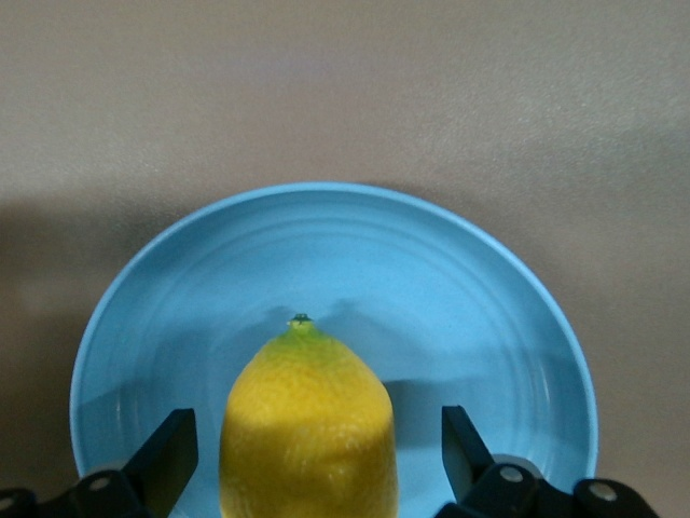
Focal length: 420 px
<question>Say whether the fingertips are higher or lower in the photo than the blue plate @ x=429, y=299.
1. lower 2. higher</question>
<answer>1</answer>
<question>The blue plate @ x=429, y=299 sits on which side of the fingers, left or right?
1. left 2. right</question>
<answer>2</answer>
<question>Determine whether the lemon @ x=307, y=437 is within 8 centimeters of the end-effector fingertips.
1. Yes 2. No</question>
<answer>1</answer>
